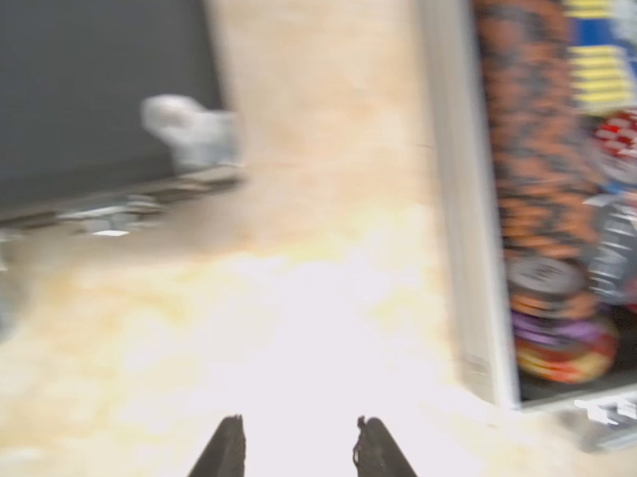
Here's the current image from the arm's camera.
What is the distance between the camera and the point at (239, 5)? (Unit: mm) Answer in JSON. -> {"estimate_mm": 152}
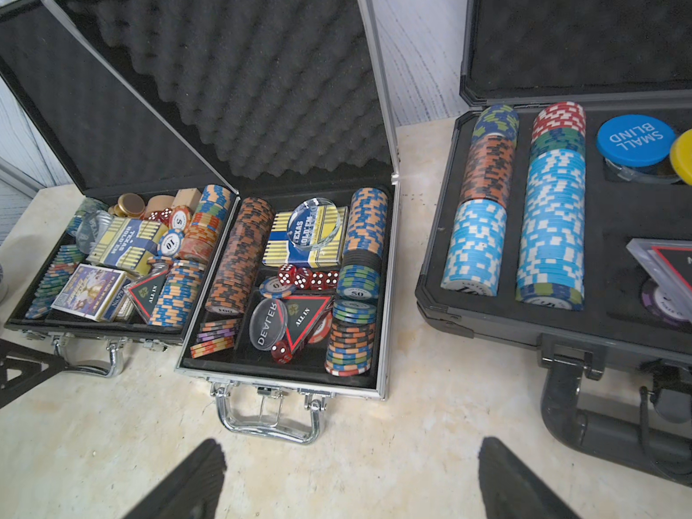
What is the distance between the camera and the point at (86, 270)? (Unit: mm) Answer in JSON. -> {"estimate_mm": 389}
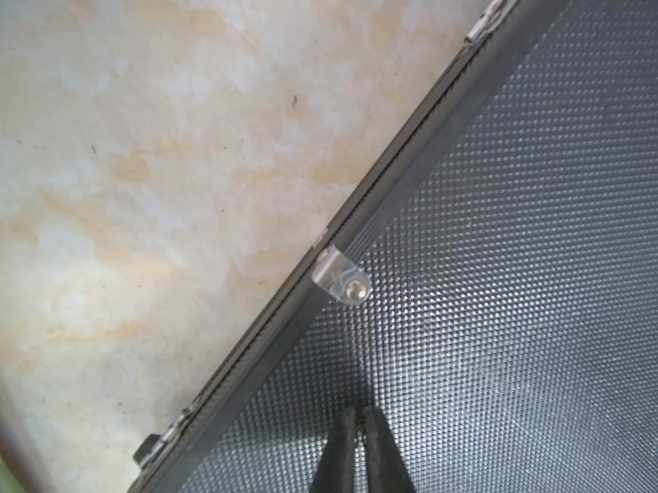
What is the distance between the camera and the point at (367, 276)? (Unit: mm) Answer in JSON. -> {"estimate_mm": 90}
